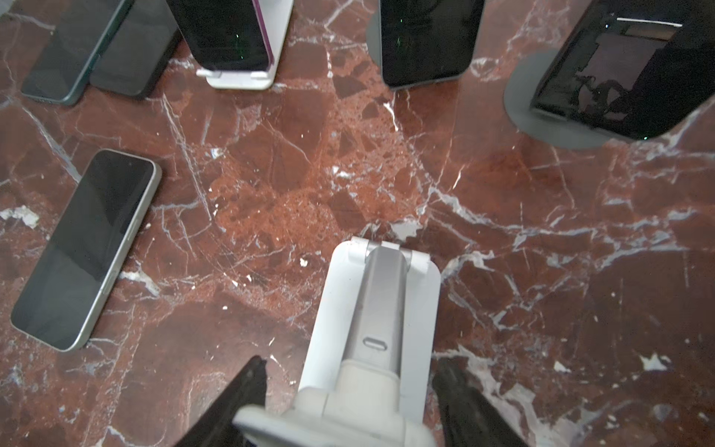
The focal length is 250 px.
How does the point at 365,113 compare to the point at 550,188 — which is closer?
the point at 550,188

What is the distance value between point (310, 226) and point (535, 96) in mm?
168

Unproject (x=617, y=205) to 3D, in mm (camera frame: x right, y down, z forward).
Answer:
(182, -13, 170)

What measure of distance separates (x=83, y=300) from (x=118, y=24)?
0.276m

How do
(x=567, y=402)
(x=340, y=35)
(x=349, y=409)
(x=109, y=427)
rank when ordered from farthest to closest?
(x=340, y=35)
(x=109, y=427)
(x=567, y=402)
(x=349, y=409)

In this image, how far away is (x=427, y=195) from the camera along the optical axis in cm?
18.7

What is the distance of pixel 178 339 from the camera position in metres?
0.182

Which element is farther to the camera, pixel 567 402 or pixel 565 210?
pixel 565 210

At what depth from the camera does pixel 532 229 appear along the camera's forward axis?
0.565 ft

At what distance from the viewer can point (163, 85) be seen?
249 millimetres

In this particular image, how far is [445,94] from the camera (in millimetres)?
207

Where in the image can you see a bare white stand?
(380, 301)

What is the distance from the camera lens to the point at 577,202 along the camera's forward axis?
173 mm

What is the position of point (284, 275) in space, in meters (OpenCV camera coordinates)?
(-0.047, 0.034, 0.185)

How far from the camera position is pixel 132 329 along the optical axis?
7.40 inches

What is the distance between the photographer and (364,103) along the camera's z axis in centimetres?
21.5

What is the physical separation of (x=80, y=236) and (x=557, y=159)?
375mm

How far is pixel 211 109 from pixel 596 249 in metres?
0.319
